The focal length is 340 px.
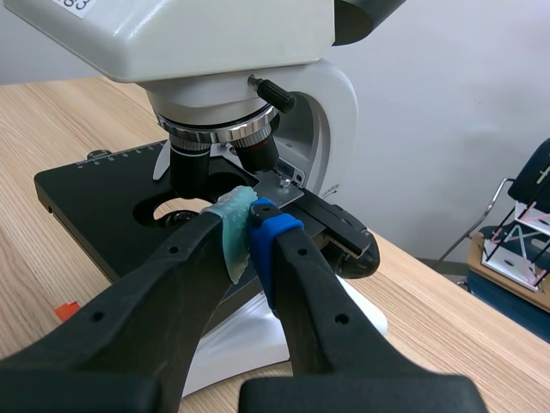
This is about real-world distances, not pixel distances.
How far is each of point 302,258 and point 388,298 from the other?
37.5cm

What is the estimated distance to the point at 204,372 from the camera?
262 mm

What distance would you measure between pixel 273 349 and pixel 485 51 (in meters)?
1.071

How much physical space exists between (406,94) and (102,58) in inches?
45.08

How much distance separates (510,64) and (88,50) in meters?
1.206

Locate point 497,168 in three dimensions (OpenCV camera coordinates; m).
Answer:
(0.763, -0.129, 1.171)

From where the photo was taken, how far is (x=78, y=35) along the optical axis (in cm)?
9.6

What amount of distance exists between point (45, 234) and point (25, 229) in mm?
24

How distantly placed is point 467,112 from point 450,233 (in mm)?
500

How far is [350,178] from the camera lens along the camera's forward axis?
1.370 meters

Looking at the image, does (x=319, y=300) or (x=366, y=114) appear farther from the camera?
(x=366, y=114)

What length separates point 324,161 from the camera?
0.786 feet

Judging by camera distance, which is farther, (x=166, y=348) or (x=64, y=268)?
(x=64, y=268)

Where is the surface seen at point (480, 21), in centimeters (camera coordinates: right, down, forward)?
(55.8, -51.2, 92.4)

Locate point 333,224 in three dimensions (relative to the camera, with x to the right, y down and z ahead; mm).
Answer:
(33, 13, 216)

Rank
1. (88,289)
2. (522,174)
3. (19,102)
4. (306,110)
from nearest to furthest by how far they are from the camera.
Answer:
(306,110)
(88,289)
(19,102)
(522,174)

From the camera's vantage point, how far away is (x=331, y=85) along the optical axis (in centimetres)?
18.8

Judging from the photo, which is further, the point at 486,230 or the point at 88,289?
the point at 486,230

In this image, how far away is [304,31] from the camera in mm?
140

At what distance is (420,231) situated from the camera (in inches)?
54.62

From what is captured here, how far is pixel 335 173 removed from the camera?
259mm

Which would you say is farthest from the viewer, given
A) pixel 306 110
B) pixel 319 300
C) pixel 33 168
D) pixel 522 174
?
pixel 522 174

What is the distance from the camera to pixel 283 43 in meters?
0.134
